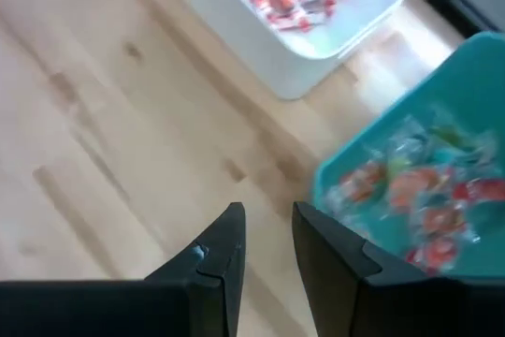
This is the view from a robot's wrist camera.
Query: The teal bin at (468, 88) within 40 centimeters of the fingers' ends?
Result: yep
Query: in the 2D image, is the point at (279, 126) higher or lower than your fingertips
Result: higher
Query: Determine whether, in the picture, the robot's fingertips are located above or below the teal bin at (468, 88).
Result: below
